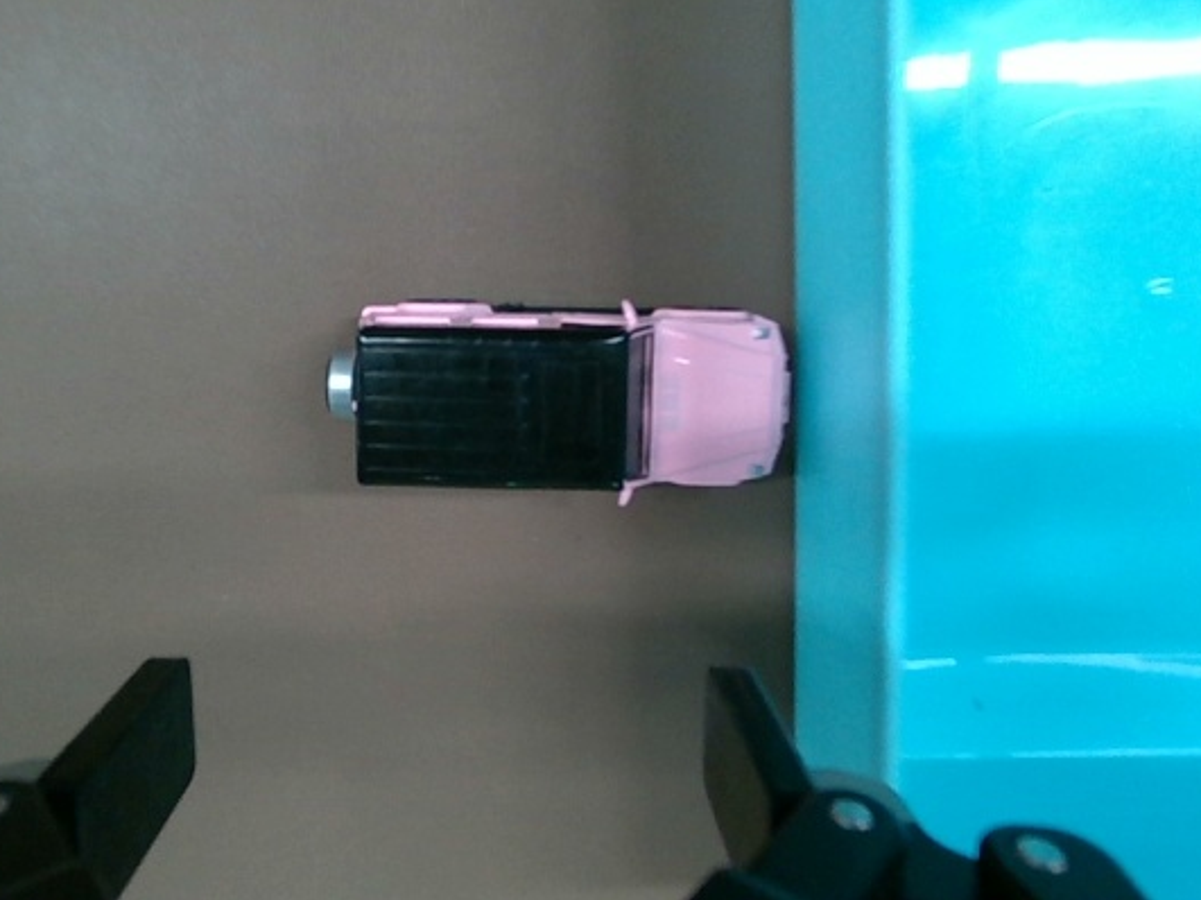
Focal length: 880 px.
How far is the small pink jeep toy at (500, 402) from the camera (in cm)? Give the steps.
Physical span ≈ 12.7 cm
Endpoints: (329, 402), (788, 402)
Span in the image = 788 − 329 = 459 px
Distance = focal length × physical span ÷ span in the image = 880 × 12.7 ÷ 459 = 24.3 cm
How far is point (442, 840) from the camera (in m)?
0.290
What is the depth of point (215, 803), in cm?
29.2
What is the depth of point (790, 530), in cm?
27.8
